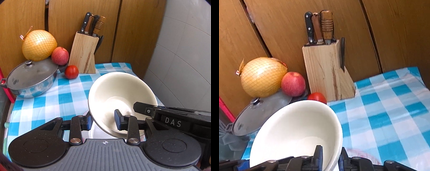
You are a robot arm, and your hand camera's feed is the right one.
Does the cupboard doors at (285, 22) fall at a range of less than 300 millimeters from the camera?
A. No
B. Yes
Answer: A.
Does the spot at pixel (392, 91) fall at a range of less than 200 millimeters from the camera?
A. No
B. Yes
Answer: A.
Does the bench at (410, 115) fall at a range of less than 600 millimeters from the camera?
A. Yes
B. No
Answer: A.
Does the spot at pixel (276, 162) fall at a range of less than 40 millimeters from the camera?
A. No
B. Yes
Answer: A.
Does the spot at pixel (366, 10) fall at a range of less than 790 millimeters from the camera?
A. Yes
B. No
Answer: A.
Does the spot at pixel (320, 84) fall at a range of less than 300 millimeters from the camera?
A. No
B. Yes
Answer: A.
